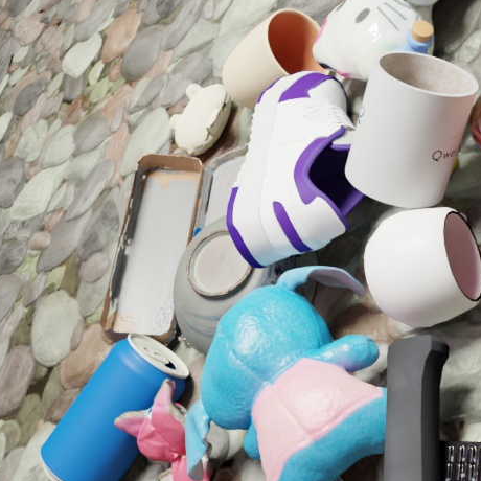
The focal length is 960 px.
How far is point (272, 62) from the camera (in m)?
0.978
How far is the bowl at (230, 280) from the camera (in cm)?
87.5
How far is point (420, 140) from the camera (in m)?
0.730
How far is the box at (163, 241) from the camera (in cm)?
99.6
